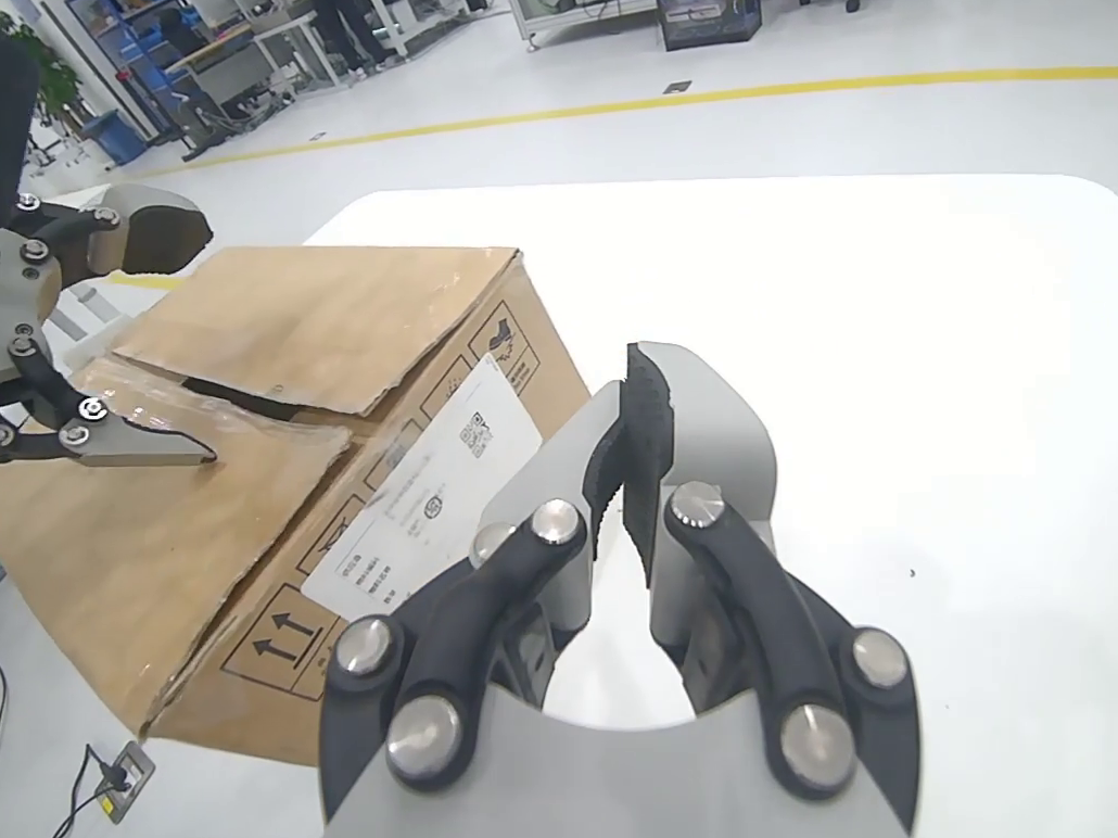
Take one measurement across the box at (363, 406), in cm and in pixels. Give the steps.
Physical size ≈ 24.1 cm
Edges: (83, 675), (520, 256)
Size in pixels = √((520 - 83)² + (675 - 256)²) = 605 px
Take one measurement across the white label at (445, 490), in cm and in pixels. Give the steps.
Physical size ≈ 13.0 cm
Edges: (345, 617), (519, 398)
Size in pixels = √((519 - 345)² + (617 - 398)²) = 280 px
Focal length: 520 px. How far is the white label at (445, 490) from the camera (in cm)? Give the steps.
Distance from the camera = focal length × physical size / size in pixels = 520 × 13.0 / 280 = 24.1 cm
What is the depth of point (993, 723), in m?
0.217
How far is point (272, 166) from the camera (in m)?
3.400
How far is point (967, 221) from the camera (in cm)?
42.8
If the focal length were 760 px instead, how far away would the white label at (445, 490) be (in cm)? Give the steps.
Distance from the camera = focal length × physical size / size in pixels = 760 × 13.0 / 280 = 35.3 cm
